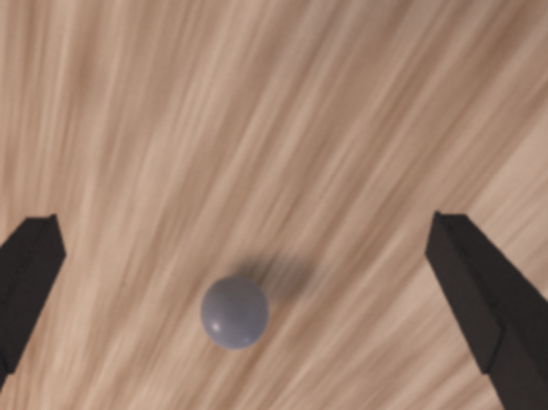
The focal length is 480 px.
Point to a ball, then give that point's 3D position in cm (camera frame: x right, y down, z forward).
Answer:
[234,312], at (-1.4, 3.6, 17.6)

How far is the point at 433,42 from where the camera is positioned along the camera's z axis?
0.426ft

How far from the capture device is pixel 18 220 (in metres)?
0.19

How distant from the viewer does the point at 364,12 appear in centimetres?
12.6

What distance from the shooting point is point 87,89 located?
0.485 ft

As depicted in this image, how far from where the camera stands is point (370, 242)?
0.18 meters

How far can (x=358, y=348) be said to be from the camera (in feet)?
0.71
